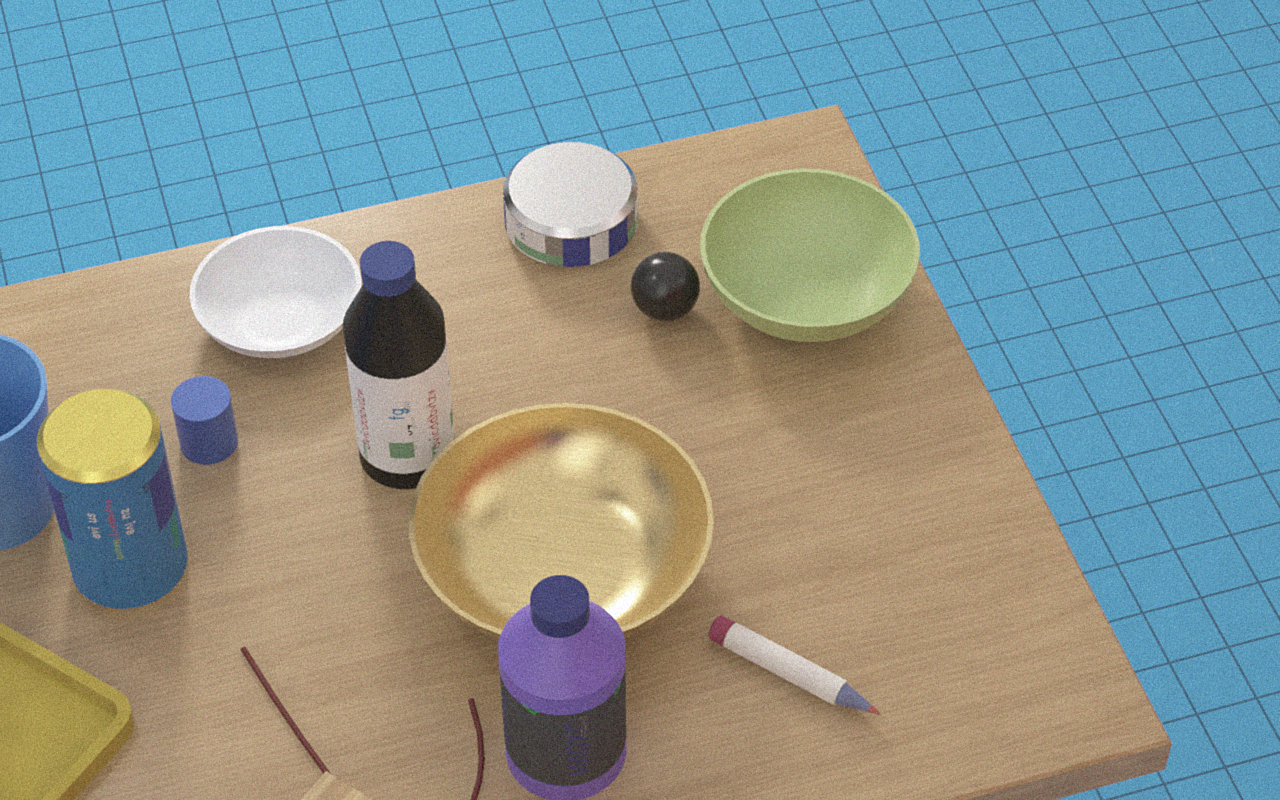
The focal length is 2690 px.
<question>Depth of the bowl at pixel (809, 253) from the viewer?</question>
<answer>6 feet</answer>
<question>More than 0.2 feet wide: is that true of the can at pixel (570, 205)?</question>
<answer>Yes</answer>
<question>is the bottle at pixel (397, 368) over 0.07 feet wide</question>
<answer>Yes</answer>
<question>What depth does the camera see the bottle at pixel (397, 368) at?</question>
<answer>5 feet</answer>
